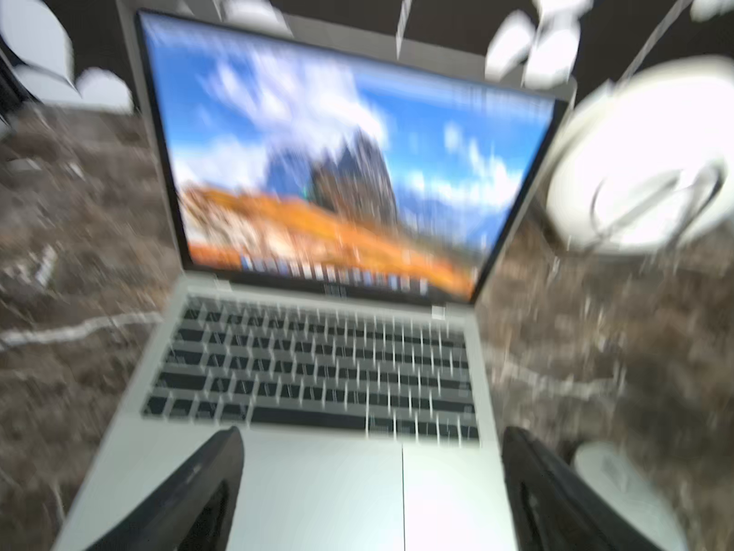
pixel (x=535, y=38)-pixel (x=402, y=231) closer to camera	Pixel (x=402, y=231).
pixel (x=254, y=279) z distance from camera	31.3 cm.
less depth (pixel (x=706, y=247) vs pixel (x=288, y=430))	Pixel (x=288, y=430).
